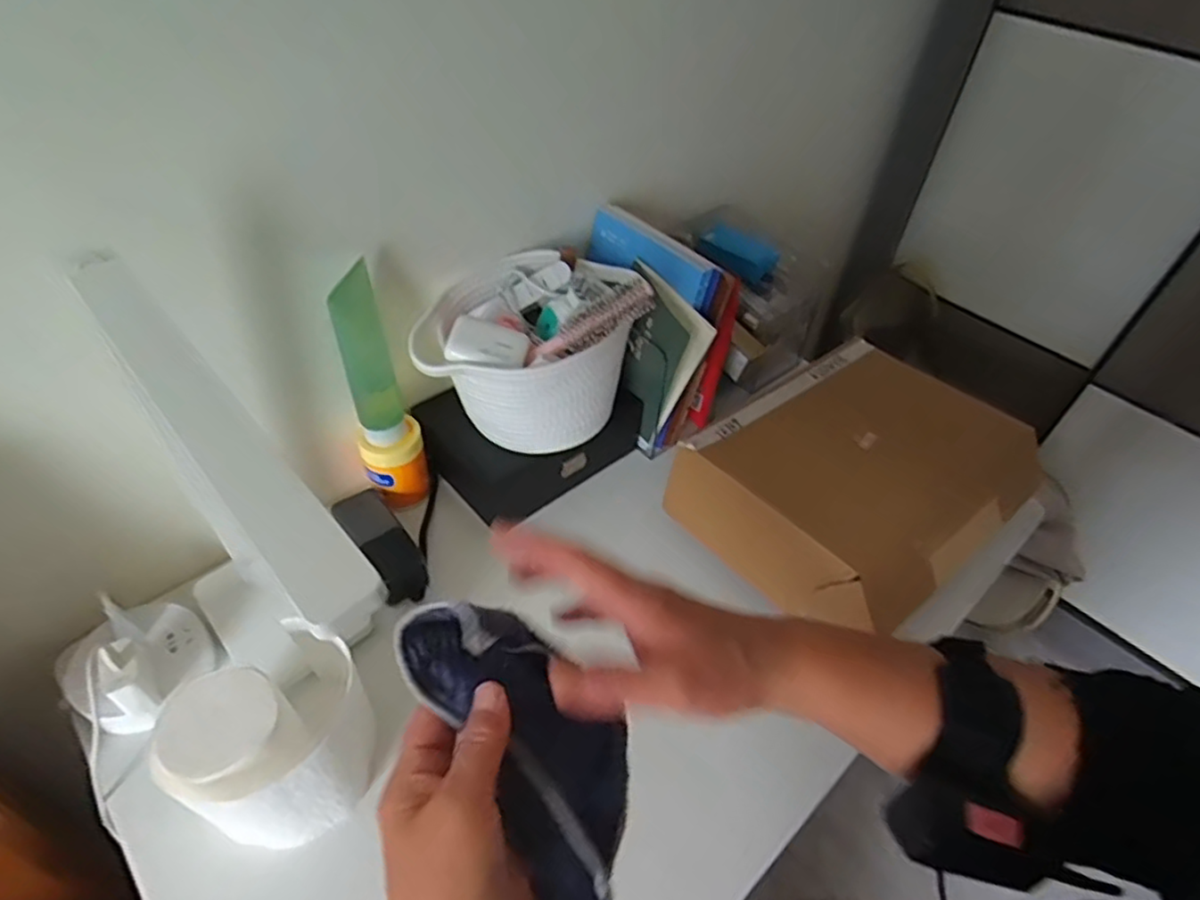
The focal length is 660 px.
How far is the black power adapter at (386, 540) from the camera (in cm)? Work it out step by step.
Endpoints: (353, 494), (420, 601)
Real size ≈ 14.2 cm
Apparent size = √((420 - 353)² + (601 - 494)²) = 126 px
Distance from the camera = focal length × real size / apparent size = 660 × 14.2 / 126 = 74.4 cm
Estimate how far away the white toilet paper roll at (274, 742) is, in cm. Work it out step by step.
Endpoints: (154, 782), (352, 658)
Real size ≈ 19.5 cm
Apparent size = √((352 - 154)² + (782 - 658)²) = 234 px
Distance from the camera = focal length × real size / apparent size = 660 × 19.5 / 234 = 55.0 cm
